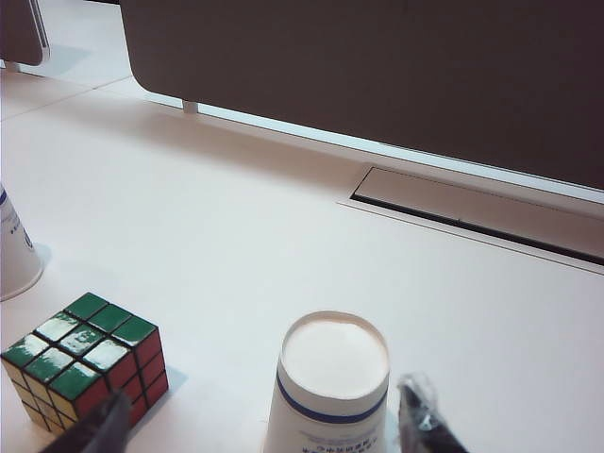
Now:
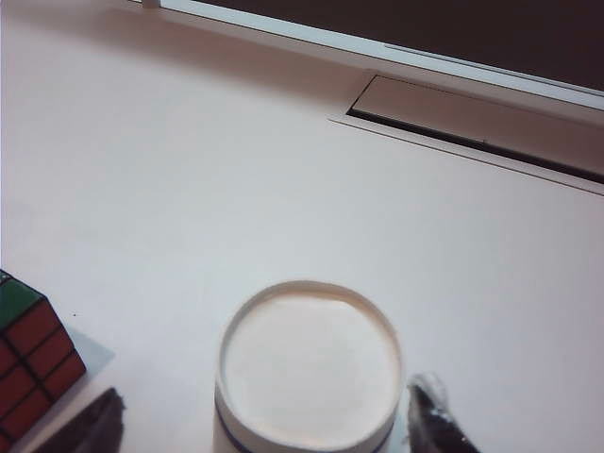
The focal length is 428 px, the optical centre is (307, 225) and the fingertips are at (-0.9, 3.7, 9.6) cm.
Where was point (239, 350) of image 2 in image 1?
[292, 350]
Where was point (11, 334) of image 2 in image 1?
[138, 351]
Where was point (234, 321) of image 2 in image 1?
[287, 334]
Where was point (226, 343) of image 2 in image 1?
[284, 346]
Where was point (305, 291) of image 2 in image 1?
[330, 317]
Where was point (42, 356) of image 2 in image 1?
[148, 371]
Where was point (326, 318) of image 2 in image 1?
[343, 334]
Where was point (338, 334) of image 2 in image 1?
[350, 342]
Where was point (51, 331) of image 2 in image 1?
[156, 353]
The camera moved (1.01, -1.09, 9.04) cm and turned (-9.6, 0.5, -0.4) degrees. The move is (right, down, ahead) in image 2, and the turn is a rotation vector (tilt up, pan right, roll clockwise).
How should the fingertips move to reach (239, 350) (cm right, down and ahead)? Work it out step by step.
Match in image 1: (292, 350)
Lens distortion: small
Corrected for the turn = (292, 350) rotated by (9.6, -0.5, 0.4) degrees = (288, 275)
Disparity in y = 275 - 350 = -75 px
Pixels from centre = 275 - 225 = 50 px
Depth = (focal length * move down - pixels from centre * move ahead) / disparity = (428 * (-1.09) - 50 * 9.04) / (-75) = (-466.52 - 452) / (-75) = -918.52 / (-75) = 12.2 cm
Right of the camera = (x - centre x) * depth / focal length = (239 - 307) * 12.2 / 428 = -1.9 cm
Down from the camera = (y - centre y) * depth / focal length = (350 - 225) * 12.2 / 428 = 3.6 cm
Offset = (right, down, depth) - fingertips = (-1.9, 3.6, 12.2) - (-0.9, 3.7, 9.6) = (-1.0, -0.1, 2.6) cm
Would closing now pinch that exact spot? no
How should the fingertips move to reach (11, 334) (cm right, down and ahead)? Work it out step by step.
Match in image 1: (138, 351)
Lens distortion: small
Corrected for the turn = (138, 351) rotated by (9.6, -0.5, 0.4) degrees = (139, 275)
Disparity in x = 139 - 11 = 128 px
Pixels from centre = 139 - 307 = -168 px
Depth = (focal length * move right - pixels from centre * move ahead) / disparity = (428 * 1.01 - (-168) * 9.04) / 128 = (432.28 - (-1518.72)) / 128 = 1951 / 128 = 15.2 cm
Right of the camera = (x - centre x) * depth / focal length = (11 - 307) * 15.2 / 428 = -10.5 cm
Down from the camera = (y - centre y) * depth / focal length = (334 - 225) * 15.2 / 428 = 3.9 cm
Offset = (right, down, depth) - fingertips = (-10.5, 3.9, 15.2) - (-0.9, 3.7, 9.6) = (-9.6, 0.2, 5.6) cm
Would closing now pinch that exact spot? no
